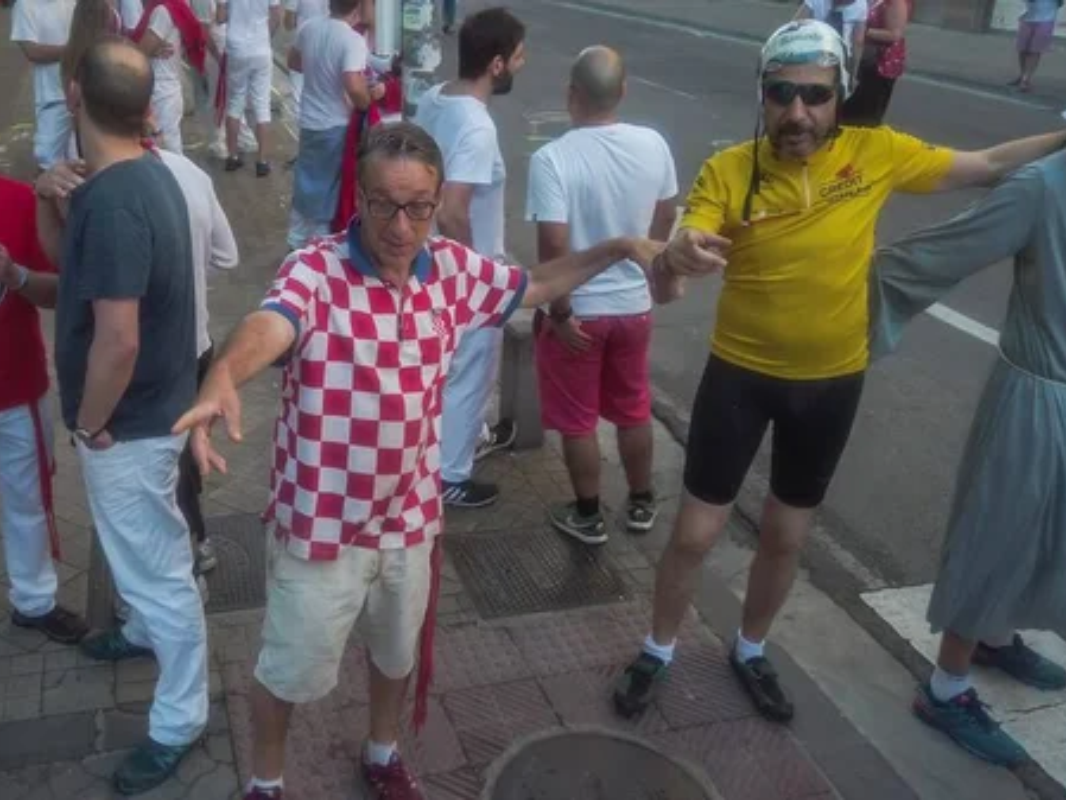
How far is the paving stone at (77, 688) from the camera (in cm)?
369.9
